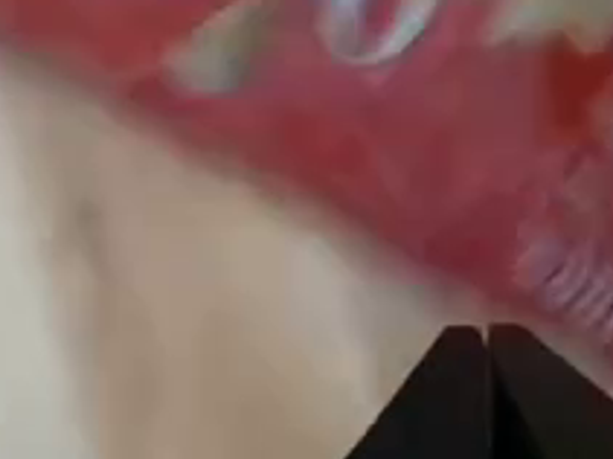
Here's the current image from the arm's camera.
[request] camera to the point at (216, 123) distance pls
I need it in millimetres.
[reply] 148 mm
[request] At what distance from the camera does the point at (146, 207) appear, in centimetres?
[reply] 15.3 cm
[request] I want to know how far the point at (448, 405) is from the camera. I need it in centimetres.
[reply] 8.1 cm
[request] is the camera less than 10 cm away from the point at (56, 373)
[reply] no
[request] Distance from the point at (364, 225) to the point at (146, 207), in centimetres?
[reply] 3.6 cm
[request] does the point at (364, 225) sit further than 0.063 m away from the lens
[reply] yes
